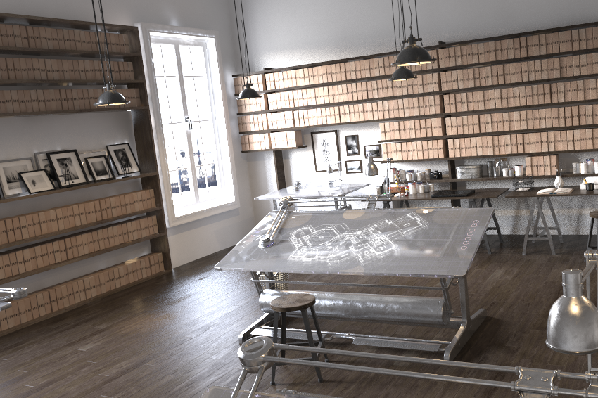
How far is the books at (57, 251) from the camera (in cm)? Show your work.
Edge pixels: (55, 240), (59, 262)
True span ~ 23.2 cm
Apparent span = sqrt((59 - 55)**2 + (262 - 240)**2) = 22 px
Focal length ~ 620 px
Depth = focal length * true span / apparent span = 620 * 23.2 / 22 = 653.8 cm
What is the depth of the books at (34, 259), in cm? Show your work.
Edge pixels: (31, 247), (35, 269)
True span ~ 22.8 cm
Apparent span = sqrt((35 - 31)**2 + (269 - 247)**2) = 22 px
Depth = focal length * true span / apparent span = 620 * 22.8 / 22 = 642.5 cm
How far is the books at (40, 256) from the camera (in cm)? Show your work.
Edge pixels: (35, 246), (42, 267)
True span ~ 22.7 cm
Apparent span = sqrt((42 - 35)**2 + (267 - 246)**2) = 22 px
Depth = focal length * true span / apparent span = 620 * 22.7 / 22 = 639.7 cm
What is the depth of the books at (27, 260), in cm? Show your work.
Edge pixels: (25, 248), (28, 271)
True span ~ 23.1 cm
Apparent span = sqrt((28 - 25)**2 + (271 - 248)**2) = 23 px
Depth = focal length * true span / apparent span = 620 * 23.1 / 23 = 622.7 cm
